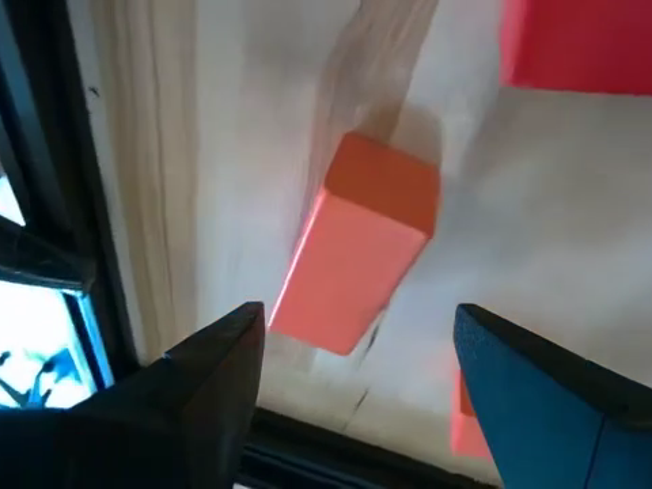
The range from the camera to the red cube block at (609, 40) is 6.9 cm.
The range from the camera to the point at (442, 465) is 23.9 cm.
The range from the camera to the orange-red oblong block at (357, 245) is 10.7 cm.
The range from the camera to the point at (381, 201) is 10.4 cm.
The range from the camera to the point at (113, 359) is 21.7 cm.
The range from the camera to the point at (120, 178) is 15.6 cm.
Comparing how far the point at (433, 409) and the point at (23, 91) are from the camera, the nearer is the point at (23, 91).
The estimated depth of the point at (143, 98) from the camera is 13.2 cm.
